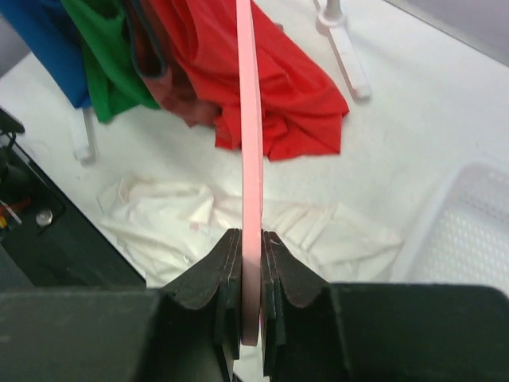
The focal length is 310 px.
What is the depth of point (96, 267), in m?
0.521
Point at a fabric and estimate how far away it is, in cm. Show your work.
Pixel: (161, 73)
Opposite edges: (125, 15), (201, 124)
Size in the image = sqrt((201 - 125)**2 + (124 - 15)**2) = 133 px
Physical size ~ 19.6 cm
Depth = focal length * physical size / size in the image = 310 * 19.6 / 133 = 45.7 cm
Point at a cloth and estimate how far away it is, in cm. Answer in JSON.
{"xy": [41, 21], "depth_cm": 43.5}
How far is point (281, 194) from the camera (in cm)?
52.9
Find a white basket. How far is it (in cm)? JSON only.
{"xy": [456, 244], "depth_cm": 47.6}
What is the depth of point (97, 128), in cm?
60.4
